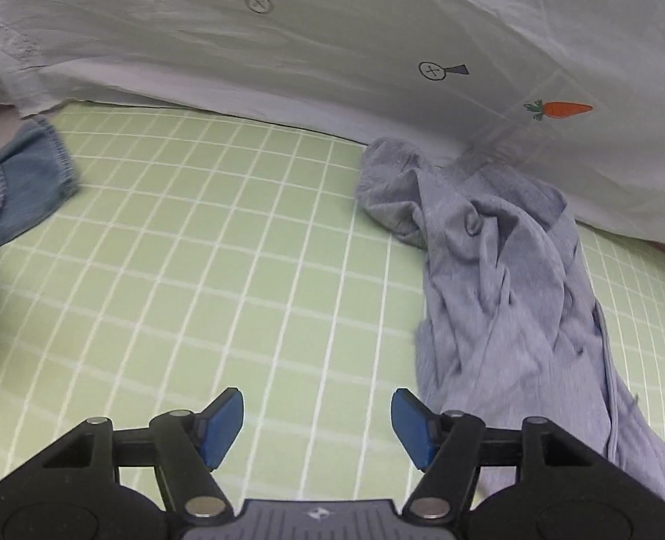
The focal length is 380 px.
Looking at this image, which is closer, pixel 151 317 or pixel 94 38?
pixel 151 317

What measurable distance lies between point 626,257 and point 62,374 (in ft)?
2.301

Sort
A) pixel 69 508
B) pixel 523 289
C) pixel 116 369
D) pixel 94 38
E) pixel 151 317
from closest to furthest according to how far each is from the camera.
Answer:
pixel 69 508 → pixel 116 369 → pixel 151 317 → pixel 523 289 → pixel 94 38

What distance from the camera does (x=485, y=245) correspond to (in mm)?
324

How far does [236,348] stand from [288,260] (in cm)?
9.4

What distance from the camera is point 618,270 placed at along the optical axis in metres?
0.426

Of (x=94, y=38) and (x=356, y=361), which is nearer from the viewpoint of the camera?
(x=356, y=361)

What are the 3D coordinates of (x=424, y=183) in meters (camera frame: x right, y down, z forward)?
(0.091, -0.087, 0.365)

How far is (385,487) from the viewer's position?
9.26 inches

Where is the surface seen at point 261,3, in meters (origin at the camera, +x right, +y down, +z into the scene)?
(-0.070, -0.284, 0.324)

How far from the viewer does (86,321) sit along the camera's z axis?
270 mm

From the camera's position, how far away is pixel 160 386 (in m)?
0.254

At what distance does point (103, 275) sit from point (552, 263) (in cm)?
41.5

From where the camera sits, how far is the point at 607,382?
1.012ft

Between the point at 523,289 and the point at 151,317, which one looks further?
the point at 523,289

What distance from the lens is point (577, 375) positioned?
306 millimetres

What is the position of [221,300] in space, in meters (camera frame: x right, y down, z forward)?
(-0.091, 0.024, 0.303)

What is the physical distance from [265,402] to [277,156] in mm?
272

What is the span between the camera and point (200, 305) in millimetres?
297

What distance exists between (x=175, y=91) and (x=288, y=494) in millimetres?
469

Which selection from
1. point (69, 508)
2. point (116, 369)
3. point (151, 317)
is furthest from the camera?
point (151, 317)

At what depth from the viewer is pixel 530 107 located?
0.350 meters

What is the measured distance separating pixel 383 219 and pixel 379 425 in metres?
0.194
